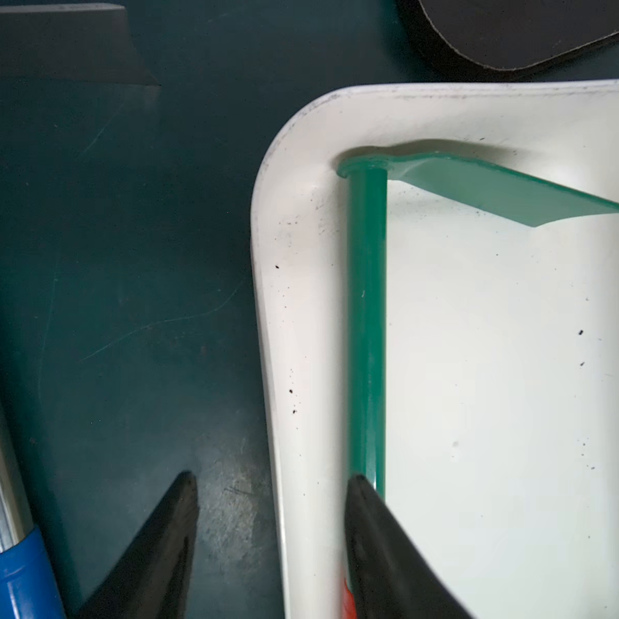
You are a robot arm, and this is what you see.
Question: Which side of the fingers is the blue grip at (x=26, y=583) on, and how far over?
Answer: Left by 12.4 cm.

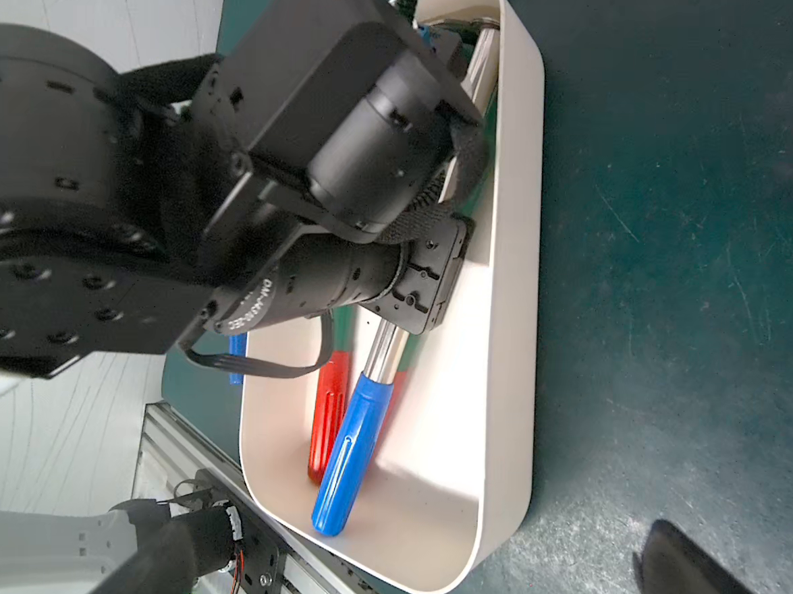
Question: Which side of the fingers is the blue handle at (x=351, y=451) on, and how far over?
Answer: Left by 4.5 cm.

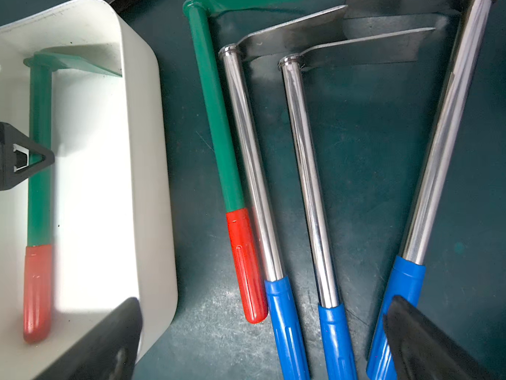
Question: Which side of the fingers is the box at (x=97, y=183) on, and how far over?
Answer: Left by 22.0 cm.

